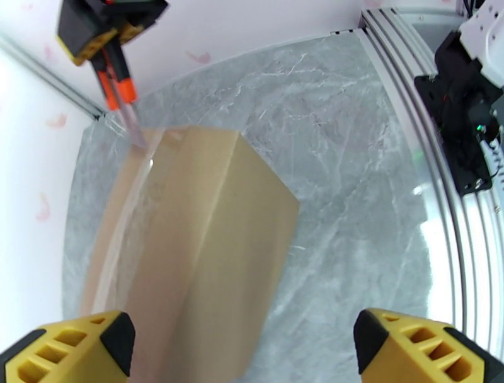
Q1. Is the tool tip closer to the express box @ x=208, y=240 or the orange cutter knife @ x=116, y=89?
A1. the express box

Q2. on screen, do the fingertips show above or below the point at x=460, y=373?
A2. above

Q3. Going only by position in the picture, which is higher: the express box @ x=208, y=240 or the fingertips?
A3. the express box @ x=208, y=240

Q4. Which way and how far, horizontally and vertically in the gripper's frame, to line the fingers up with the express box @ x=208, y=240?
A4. 0.028 m left, 0.024 m down

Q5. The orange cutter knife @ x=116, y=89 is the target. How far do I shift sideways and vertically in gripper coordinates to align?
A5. 0.105 m left, 0.078 m up

